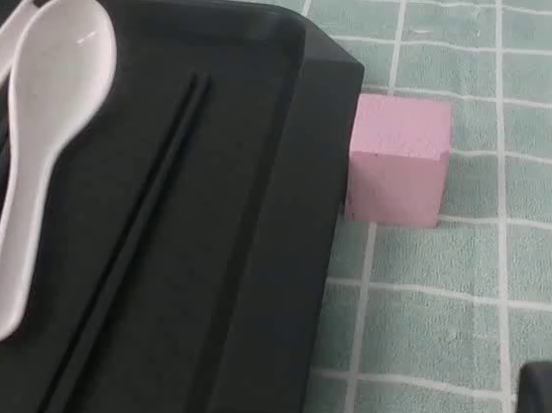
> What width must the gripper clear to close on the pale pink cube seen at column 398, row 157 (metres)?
roughly 0.034 metres
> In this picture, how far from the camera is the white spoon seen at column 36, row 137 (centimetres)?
roughly 33.2 centimetres
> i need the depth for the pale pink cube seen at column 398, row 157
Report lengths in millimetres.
roughly 307 millimetres
